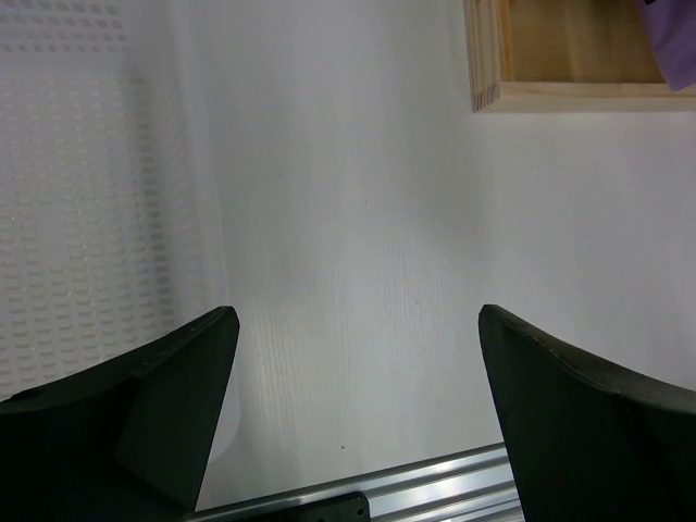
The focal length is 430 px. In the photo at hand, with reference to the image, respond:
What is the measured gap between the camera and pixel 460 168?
447 millimetres

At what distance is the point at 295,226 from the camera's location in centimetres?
40.1

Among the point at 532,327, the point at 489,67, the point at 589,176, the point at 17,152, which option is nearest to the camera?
the point at 532,327

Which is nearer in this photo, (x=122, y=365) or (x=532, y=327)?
(x=122, y=365)

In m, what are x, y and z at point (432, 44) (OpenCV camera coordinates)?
(0.081, -0.225, 0.436)

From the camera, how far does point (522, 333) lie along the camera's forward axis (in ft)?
0.366

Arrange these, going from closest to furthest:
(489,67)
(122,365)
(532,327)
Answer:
(122,365)
(532,327)
(489,67)

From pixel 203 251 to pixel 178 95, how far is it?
0.139m

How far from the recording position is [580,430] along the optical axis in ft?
0.265

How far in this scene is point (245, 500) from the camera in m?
0.394

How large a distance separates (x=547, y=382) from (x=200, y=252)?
0.338 metres

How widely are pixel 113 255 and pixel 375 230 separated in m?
0.236

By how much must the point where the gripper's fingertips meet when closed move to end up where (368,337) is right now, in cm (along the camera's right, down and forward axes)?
(1.4, 5.6, 27.4)

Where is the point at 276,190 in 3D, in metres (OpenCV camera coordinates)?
(-0.072, -0.066, 0.396)

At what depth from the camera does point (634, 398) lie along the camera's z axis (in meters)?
0.069

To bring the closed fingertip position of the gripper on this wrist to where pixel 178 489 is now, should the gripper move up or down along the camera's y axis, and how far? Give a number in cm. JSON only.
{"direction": "down", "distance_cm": 3.7}

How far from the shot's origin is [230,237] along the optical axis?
0.386 metres

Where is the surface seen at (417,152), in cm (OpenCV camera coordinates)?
(6.5, -11.1, 43.3)

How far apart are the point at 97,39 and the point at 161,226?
15.3cm

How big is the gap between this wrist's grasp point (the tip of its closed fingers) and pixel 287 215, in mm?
265

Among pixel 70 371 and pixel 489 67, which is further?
pixel 489 67

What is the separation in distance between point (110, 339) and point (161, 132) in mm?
184

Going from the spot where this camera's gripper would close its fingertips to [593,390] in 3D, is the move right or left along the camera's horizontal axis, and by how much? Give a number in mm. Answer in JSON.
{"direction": "right", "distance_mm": 42}

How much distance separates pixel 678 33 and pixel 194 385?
492 mm

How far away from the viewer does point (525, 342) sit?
10.7cm

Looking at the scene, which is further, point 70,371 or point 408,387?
point 408,387

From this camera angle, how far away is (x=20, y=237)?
1.111ft
